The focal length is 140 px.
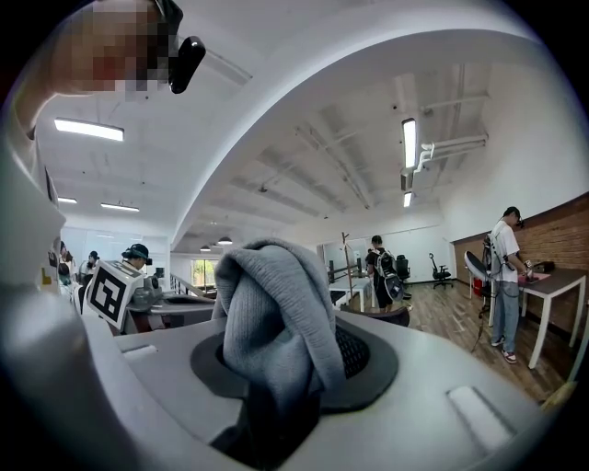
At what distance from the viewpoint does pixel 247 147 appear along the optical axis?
967 mm

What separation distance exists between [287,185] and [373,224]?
13.931 feet

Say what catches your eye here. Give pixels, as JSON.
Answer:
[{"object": "garment", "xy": [275, 313]}]

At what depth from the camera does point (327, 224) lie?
23.524 ft

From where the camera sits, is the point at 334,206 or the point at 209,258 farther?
the point at 209,258

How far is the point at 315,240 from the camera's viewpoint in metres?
7.36

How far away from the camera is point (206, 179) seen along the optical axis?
132.7 cm

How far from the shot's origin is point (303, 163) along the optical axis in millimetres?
3212

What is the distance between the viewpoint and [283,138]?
240.2cm

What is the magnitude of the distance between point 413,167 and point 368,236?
4248mm

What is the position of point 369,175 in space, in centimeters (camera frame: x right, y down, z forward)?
(218.0, -176.4, 351.5)

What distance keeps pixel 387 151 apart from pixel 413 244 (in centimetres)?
404.9

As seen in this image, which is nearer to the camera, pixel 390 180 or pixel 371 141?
pixel 371 141

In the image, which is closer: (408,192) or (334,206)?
(408,192)

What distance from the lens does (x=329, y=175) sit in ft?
12.27

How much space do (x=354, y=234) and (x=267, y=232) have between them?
4.81 m

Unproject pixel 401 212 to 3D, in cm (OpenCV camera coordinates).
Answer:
(453.5, -99.7, 493.9)

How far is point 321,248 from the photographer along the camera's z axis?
705.0 cm
